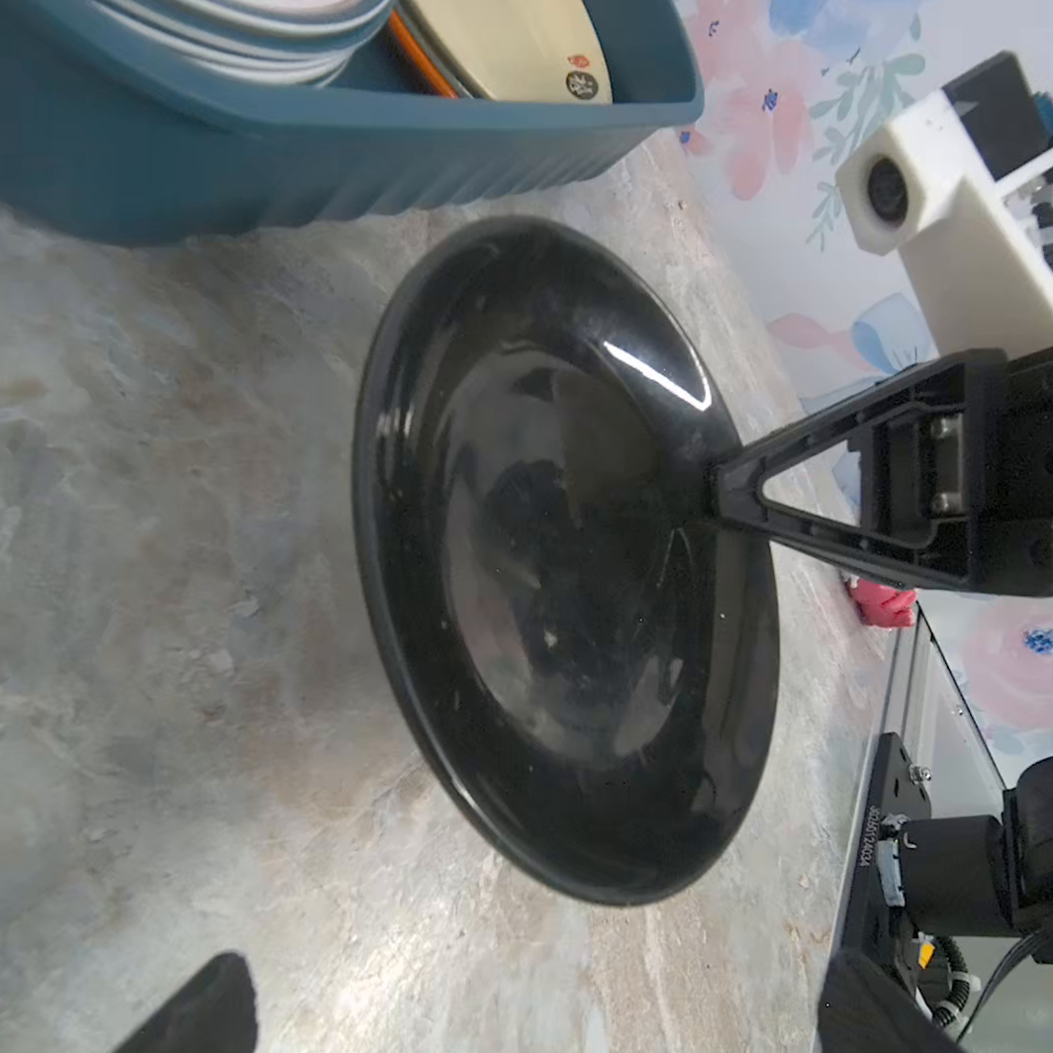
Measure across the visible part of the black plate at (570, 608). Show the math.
True size ≈ 13.9 cm
Edges: (474, 227), (654, 899)
Size in pixels = √((654 − 474)² + (899 − 227)²) = 696 px
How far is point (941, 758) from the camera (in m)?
0.561
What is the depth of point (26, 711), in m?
0.139
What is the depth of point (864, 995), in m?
0.087
